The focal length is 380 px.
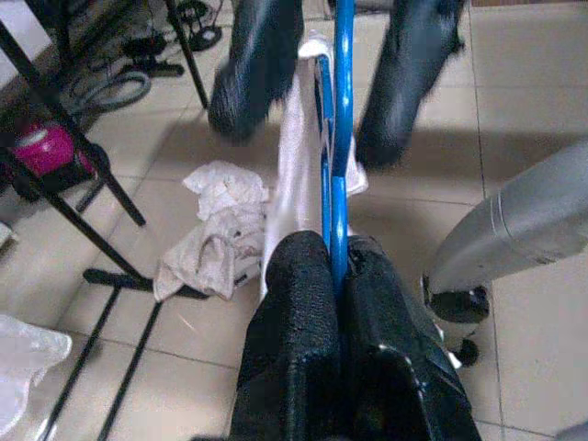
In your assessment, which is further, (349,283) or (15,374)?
(15,374)

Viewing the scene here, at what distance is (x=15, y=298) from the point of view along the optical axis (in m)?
1.00

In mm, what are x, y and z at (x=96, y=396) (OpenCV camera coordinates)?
(-459, 398, 842)

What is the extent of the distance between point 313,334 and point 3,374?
730 mm

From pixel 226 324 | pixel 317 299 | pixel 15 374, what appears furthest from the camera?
pixel 226 324

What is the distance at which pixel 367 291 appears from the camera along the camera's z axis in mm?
68

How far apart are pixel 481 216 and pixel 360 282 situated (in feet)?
1.32

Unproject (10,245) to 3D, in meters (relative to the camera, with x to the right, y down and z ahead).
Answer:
(-0.848, 0.071, 1.092)

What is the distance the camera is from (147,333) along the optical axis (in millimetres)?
906

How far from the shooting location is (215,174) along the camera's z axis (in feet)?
3.81

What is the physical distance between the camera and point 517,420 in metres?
0.73

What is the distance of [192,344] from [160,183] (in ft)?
1.83

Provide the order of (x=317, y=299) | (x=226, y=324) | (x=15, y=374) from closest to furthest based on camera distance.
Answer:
(x=317, y=299) → (x=15, y=374) → (x=226, y=324)

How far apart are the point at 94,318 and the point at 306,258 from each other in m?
1.05

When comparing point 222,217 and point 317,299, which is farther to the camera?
point 222,217

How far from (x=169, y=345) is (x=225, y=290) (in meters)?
0.18

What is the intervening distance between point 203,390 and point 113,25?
890 mm

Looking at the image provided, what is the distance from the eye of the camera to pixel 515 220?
1.244 feet

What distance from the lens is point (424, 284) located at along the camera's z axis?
58.9 cm

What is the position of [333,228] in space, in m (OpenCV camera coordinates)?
(0.007, 0.001, 0.076)

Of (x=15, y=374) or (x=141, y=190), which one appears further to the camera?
(x=141, y=190)

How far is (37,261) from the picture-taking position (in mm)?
1061

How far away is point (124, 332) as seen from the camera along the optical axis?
91.8cm
